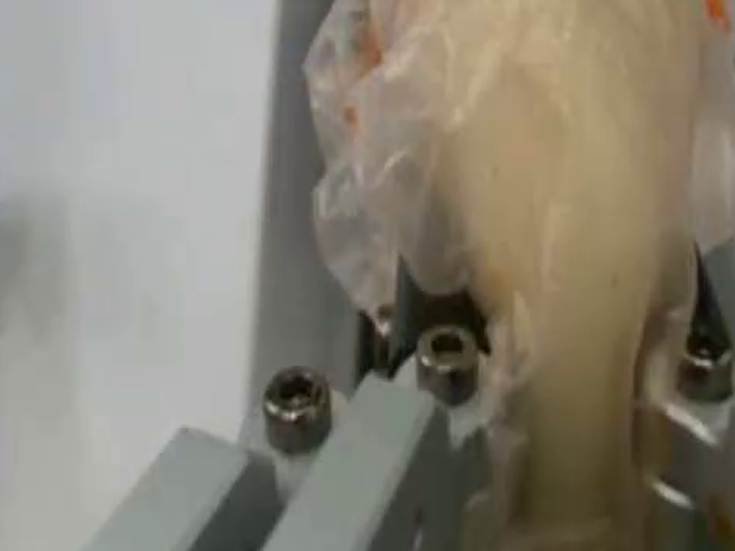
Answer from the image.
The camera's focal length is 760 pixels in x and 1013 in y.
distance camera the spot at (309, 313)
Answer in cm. about 95.4 cm
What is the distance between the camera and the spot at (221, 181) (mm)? about 865 mm
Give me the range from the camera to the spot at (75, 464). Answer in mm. about 932 mm
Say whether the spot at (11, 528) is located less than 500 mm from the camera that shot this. no
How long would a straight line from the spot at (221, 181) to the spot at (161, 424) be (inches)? about 8.4 in
